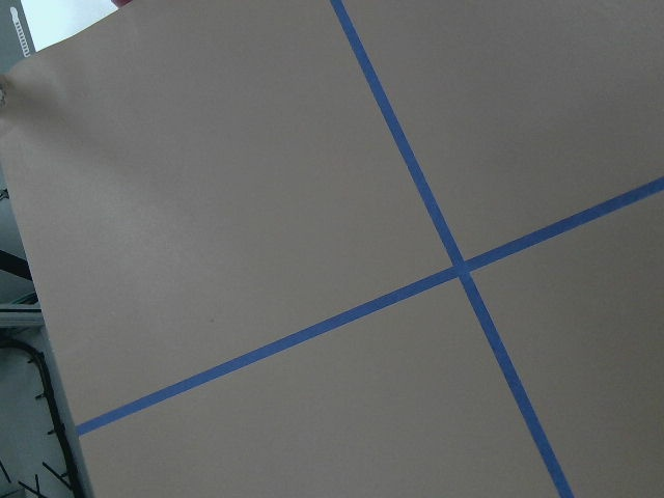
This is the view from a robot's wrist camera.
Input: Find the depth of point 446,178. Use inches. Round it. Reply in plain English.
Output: It's about 16 inches away.
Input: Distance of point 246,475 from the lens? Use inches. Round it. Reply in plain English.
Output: Around 15 inches.
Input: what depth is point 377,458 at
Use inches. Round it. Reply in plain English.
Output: Its depth is about 15 inches.
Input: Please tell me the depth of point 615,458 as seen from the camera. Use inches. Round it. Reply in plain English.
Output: It's about 15 inches away.
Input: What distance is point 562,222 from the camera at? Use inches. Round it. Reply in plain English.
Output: I'd estimate 15 inches.
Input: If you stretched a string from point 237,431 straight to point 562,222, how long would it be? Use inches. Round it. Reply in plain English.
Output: They're about 12 inches apart.
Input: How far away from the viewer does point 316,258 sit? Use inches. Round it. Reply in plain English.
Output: Roughly 16 inches from the viewpoint.
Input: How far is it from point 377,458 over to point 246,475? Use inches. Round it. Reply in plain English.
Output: About 4 inches.
